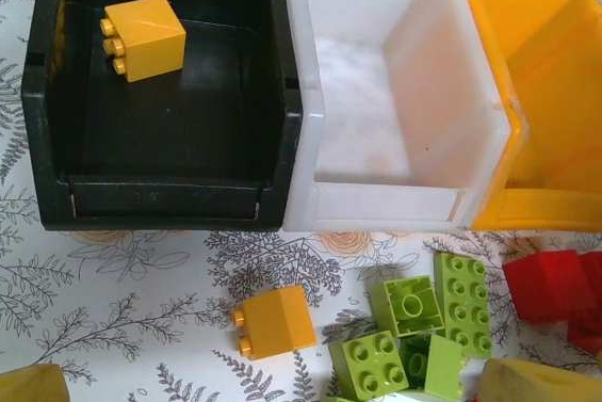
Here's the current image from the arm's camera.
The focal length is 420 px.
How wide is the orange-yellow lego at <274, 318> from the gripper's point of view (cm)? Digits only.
3.5
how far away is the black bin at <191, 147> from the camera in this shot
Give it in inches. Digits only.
10.2
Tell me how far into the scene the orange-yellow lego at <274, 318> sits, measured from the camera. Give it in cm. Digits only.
21.0
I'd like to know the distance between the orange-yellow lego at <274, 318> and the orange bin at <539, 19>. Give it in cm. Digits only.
31.5
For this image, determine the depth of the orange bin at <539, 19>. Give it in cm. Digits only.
32.0
